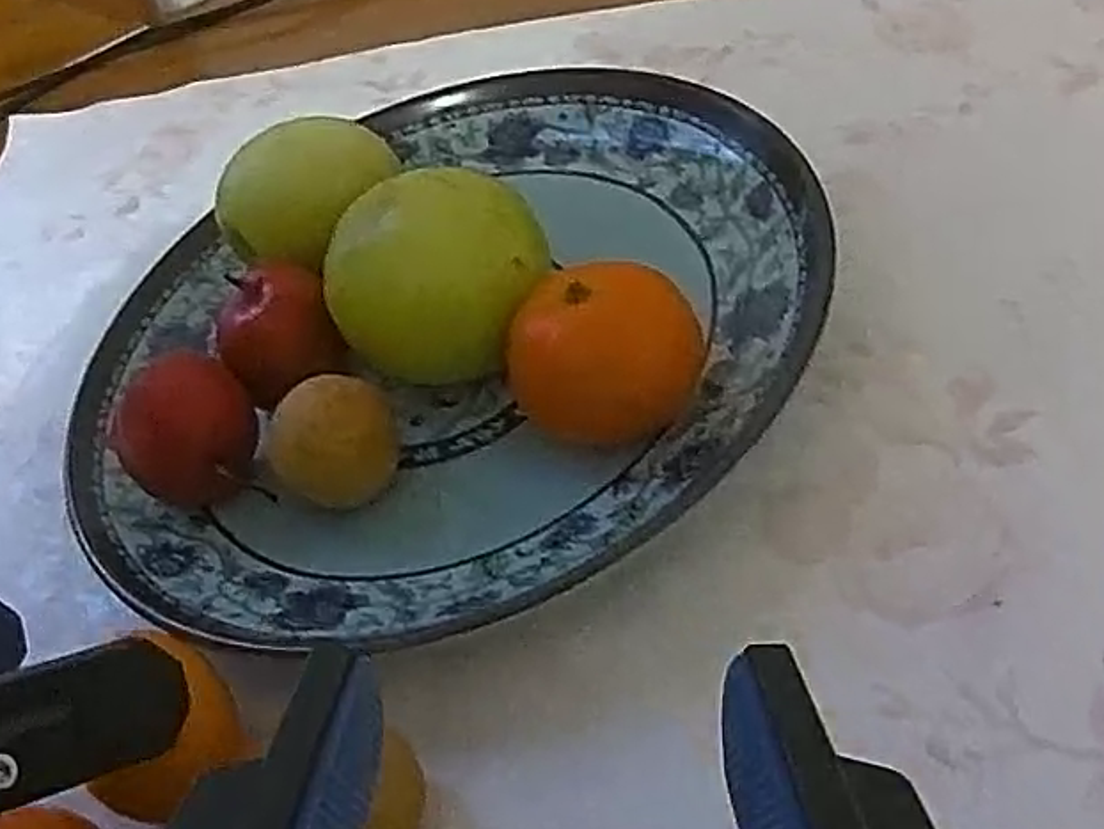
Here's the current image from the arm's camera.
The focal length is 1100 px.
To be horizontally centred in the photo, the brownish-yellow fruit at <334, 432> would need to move right.
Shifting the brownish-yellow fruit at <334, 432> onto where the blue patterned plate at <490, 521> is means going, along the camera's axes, 3.0 centimetres right, 1.6 centimetres down and 0.1 centimetres back.
